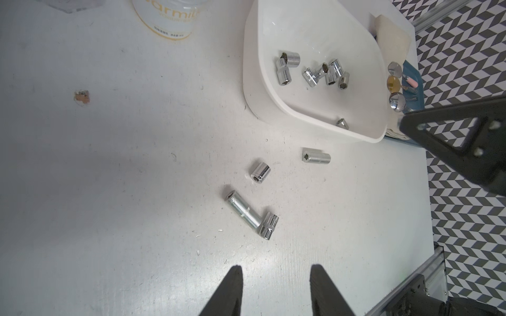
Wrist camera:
Input: Next target the short socket seen at (292, 57): what gripper-frame move gets the fingertips there?
Output: right 0.043 m, up 0.105 m and forward 0.248 m
Input: Next target the stubby chrome socket seen at (283, 73): what gripper-frame move gets the fingertips there?
Output: right 0.029 m, up 0.085 m and forward 0.228 m
